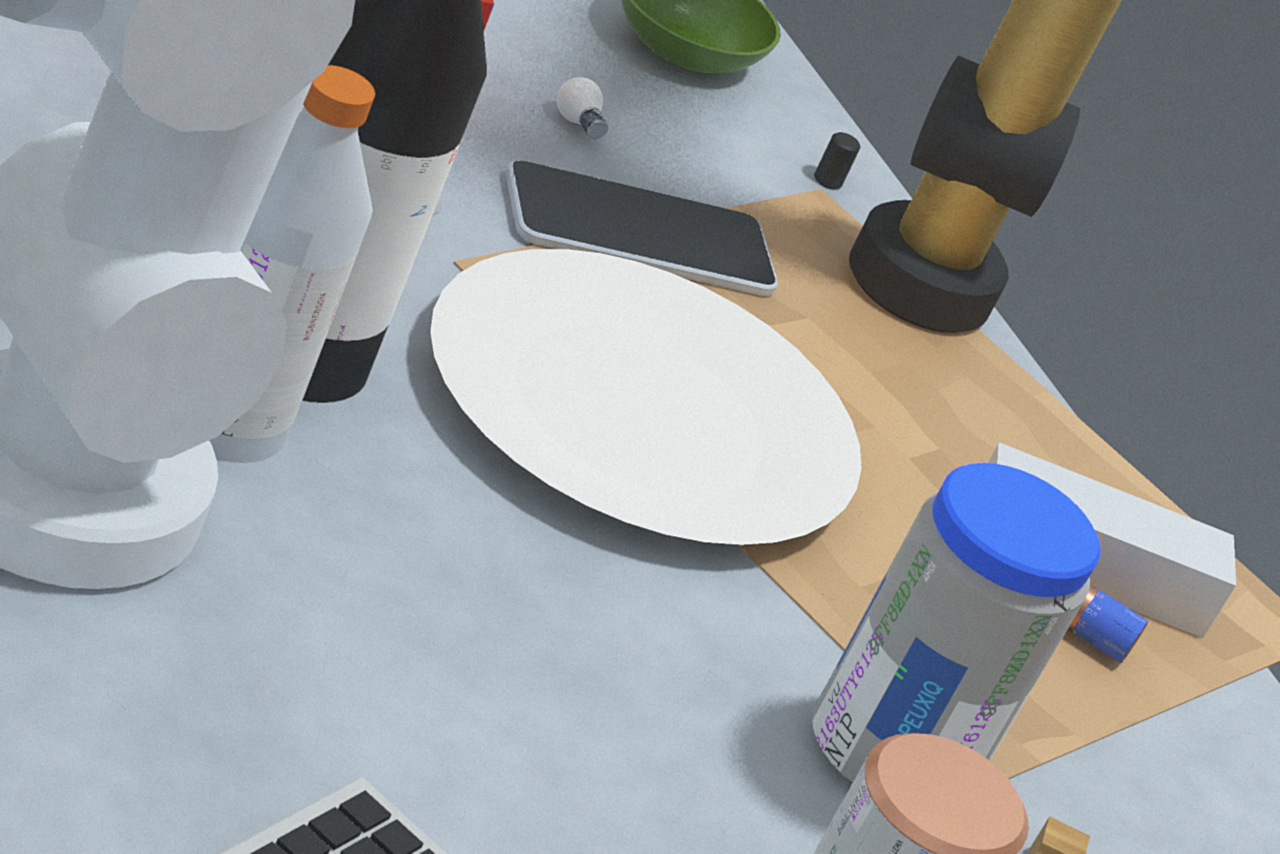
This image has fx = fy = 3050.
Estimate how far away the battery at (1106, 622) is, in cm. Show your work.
True size ~ 2.5 cm
Edges: (1093, 644), (1120, 603)
Size in the image = sqrt((1120 - 1093)**2 + (644 - 603)**2) = 49 px
Distance from the camera = focal length * true size / size in the image = 3050 * 2.5 / 49 = 155.6 cm
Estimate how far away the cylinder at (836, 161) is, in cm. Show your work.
True size ~ 3.5 cm
Edges: (824, 186), (849, 134)
Size in the image = sqrt((849 - 824)**2 + (186 - 134)**2) = 58 px
Distance from the camera = focal length * true size / size in the image = 3050 * 3.5 / 58 = 184.1 cm
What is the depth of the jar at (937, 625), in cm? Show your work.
True size ~ 8.2 cm
Edges: (876, 593), (1036, 679)
Size in the image = sqrt((1036 - 876)**2 + (679 - 593)**2) = 182 px
Distance from the camera = focal length * true size / size in the image = 3050 * 8.2 / 182 = 137.4 cm
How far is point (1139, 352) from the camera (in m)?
3.255
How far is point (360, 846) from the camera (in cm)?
124.8
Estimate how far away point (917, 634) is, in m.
1.365
